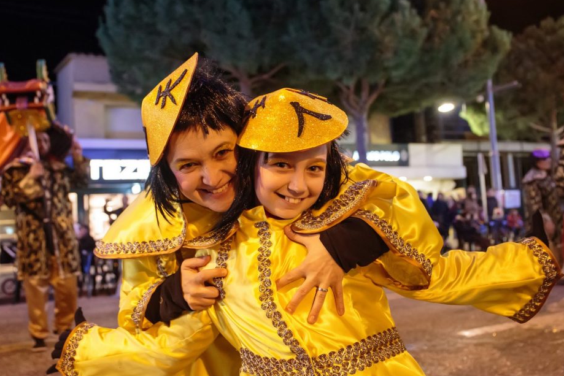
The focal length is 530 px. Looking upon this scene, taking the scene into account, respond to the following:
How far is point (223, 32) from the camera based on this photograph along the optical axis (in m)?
12.0

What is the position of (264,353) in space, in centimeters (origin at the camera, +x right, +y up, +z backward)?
(-5, -47, -150)

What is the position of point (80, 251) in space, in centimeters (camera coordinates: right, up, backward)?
(-369, -116, -963)

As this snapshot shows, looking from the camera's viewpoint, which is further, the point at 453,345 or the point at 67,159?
the point at 67,159

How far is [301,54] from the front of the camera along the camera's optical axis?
12.4 m

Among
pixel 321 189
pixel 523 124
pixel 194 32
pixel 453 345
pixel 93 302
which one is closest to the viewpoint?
pixel 321 189

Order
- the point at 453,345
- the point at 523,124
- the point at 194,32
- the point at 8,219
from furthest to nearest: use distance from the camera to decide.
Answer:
1. the point at 523,124
2. the point at 8,219
3. the point at 194,32
4. the point at 453,345

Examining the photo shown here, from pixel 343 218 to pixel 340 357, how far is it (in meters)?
0.38

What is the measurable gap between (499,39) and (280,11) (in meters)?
6.87

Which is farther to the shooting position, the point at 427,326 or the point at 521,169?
the point at 521,169

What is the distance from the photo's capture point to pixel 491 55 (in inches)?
593

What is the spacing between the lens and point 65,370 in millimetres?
1808

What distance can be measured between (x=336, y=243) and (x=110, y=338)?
0.89 metres

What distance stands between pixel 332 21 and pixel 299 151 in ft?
36.5

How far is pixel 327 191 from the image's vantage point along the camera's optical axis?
158 centimetres

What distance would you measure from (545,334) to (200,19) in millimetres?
10123

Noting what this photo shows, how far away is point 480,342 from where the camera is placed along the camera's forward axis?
13.8 ft

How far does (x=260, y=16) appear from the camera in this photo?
12378mm

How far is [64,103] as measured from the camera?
17.7 m

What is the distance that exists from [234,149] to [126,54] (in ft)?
41.4

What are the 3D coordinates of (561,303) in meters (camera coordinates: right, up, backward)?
(2.95, -1.22, -5.55)

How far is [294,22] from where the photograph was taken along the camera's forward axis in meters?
12.2

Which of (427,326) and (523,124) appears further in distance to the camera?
(523,124)
